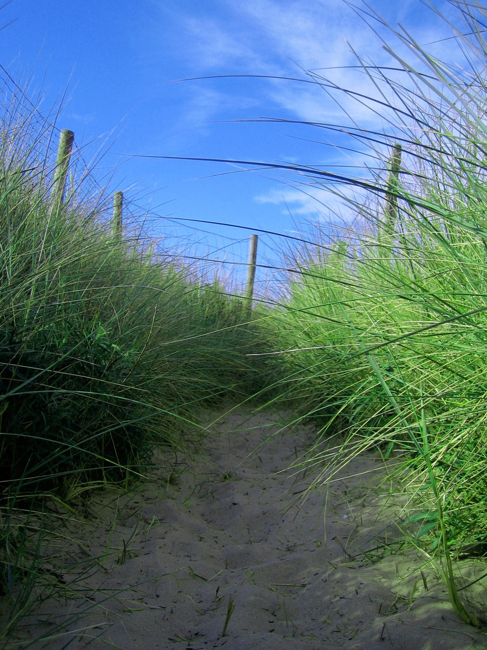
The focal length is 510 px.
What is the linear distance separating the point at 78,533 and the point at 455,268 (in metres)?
1.63

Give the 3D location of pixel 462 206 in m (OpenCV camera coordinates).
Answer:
(0.71, -0.38, 1.63)

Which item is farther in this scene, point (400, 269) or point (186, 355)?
point (186, 355)

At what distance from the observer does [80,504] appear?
6.77 ft

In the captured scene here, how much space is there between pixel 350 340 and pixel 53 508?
166 cm

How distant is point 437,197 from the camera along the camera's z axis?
1.80 metres

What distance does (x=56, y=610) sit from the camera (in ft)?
4.83

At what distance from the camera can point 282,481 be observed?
272 centimetres

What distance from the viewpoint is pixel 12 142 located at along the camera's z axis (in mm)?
2576

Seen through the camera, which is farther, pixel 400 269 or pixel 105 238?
pixel 105 238

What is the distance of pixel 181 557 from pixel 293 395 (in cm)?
179

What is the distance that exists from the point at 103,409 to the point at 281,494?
991 millimetres

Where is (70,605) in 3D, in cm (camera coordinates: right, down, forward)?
(-52, 83, 151)

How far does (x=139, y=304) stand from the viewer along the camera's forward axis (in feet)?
9.44

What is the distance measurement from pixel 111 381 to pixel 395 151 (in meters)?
1.45

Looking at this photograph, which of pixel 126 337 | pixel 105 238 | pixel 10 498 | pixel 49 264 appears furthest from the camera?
pixel 105 238

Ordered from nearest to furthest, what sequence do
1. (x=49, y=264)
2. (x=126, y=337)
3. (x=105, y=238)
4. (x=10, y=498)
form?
1. (x=10, y=498)
2. (x=49, y=264)
3. (x=126, y=337)
4. (x=105, y=238)

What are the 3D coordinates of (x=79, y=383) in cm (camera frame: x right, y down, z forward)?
(-67, 24, 205)

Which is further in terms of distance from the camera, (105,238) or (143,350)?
(105,238)

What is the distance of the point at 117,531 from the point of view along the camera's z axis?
2.02 m

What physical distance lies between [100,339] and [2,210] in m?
0.70

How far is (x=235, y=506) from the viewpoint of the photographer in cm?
240

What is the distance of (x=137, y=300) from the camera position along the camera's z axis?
2.92 metres
